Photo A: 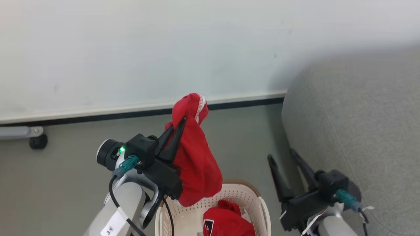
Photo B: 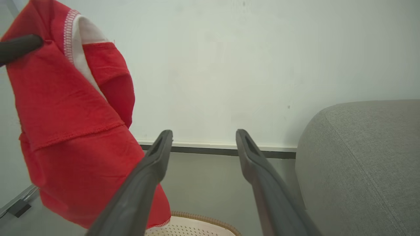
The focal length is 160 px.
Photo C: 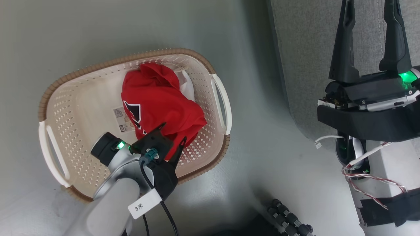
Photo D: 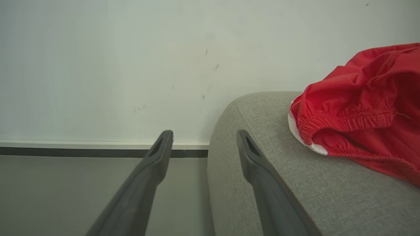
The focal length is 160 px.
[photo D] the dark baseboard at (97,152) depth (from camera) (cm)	54.4
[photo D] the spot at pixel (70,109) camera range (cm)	45.0
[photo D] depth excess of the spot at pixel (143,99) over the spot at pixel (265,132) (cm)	23.5
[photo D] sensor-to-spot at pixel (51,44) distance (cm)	35.6
